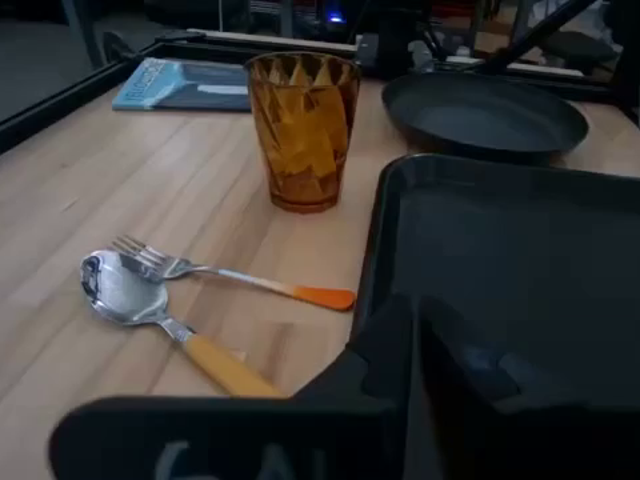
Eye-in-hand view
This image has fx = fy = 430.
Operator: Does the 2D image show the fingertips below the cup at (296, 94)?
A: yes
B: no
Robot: A
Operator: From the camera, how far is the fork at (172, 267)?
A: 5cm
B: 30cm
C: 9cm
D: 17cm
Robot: B
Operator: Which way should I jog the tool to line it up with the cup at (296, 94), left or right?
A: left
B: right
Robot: A
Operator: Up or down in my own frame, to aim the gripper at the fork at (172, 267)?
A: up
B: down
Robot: B
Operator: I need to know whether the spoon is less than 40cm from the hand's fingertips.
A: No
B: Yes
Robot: B
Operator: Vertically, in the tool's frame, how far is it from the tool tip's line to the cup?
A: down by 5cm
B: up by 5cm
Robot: B
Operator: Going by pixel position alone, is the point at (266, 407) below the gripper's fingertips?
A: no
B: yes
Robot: B
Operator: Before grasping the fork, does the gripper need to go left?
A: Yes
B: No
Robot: A
